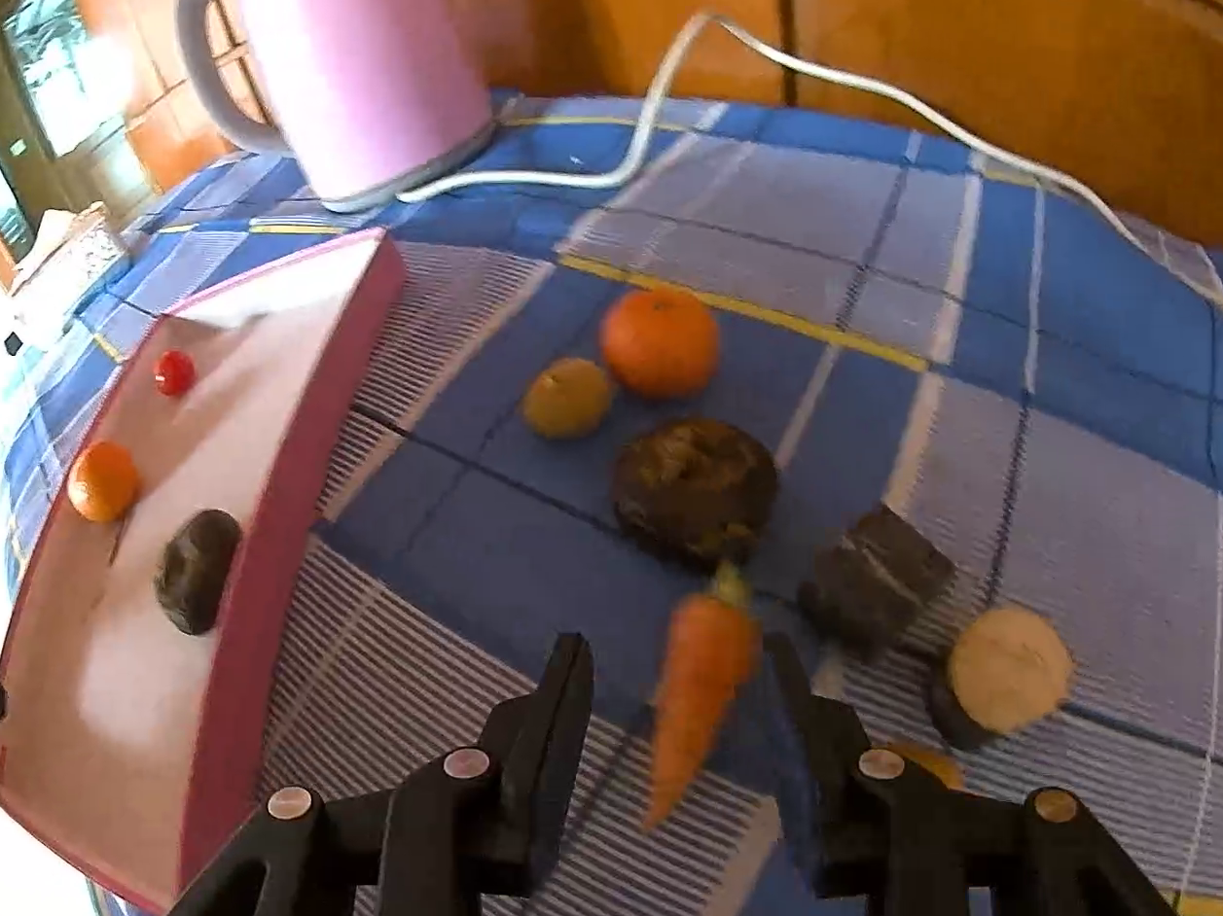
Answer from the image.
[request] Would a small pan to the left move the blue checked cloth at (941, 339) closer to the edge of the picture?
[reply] Yes.
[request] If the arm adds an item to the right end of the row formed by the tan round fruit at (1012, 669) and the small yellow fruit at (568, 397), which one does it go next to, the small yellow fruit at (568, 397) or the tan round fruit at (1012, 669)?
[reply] The tan round fruit.
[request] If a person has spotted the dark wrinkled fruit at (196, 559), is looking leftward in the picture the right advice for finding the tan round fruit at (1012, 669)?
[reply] No.
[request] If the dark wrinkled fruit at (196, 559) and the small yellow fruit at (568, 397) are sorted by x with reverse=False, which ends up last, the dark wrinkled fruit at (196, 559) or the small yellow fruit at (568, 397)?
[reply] The small yellow fruit.
